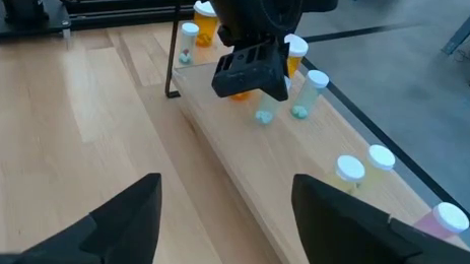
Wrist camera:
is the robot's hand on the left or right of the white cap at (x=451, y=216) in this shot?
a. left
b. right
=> a
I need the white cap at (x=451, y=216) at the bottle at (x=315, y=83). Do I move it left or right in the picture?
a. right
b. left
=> b
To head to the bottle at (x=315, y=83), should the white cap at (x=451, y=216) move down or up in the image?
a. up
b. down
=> a
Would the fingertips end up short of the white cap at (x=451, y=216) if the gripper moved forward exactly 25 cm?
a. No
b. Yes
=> a
